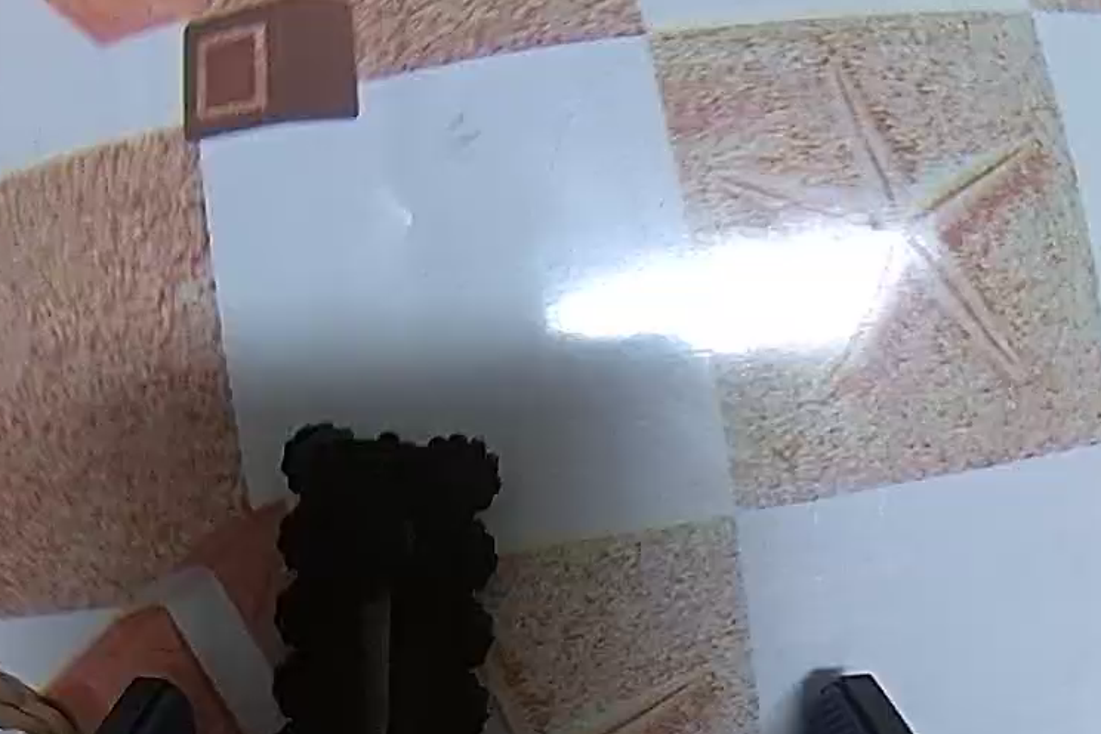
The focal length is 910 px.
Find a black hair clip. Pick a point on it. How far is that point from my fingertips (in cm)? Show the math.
Where the fingertips would meet: pixel (506, 702), depth ≈ 12.9 cm
Black hair clip: pixel (386, 546), depth ≈ 11.3 cm
Forward = object depth - fingertip depth = 11.3 - 12.9 = -1.6 cm
Right of the fingertips ≈ -1.5 cm
Down from the fingertips ≈ -2.5 cm
Straight-line distance = sqrt(forward^2 + right^2 + down^2) = sqrt((-1.6)^2 + (-1.5)^2 + (-2.5)^2) = 3.3 cm
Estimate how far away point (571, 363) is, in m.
0.118
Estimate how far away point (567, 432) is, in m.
0.118
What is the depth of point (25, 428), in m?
0.122
